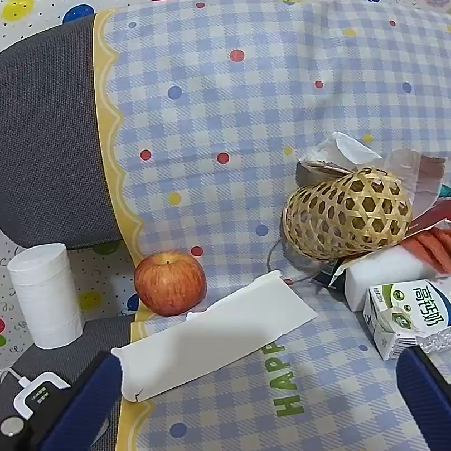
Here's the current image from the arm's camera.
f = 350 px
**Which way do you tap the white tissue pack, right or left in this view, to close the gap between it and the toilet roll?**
left

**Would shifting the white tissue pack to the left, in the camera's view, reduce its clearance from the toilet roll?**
yes

